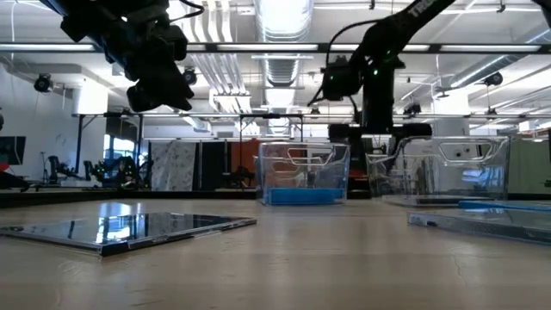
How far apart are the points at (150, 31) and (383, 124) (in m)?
0.407
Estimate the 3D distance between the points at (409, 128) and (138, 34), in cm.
47.4
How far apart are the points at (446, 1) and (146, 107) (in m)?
0.552
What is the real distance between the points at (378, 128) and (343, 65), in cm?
14.5
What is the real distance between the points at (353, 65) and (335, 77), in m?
0.041
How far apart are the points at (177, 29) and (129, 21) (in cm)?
12.2
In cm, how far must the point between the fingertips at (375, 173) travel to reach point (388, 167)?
2.8
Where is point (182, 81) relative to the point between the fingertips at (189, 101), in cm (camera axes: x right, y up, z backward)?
-0.7, 2.6, 1.5
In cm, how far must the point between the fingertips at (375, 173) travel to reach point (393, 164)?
3.7
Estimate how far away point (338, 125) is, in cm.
53.7
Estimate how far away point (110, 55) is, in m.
0.414
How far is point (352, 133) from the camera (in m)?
0.538
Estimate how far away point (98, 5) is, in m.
0.408
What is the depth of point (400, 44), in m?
0.529
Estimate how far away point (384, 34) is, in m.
0.503
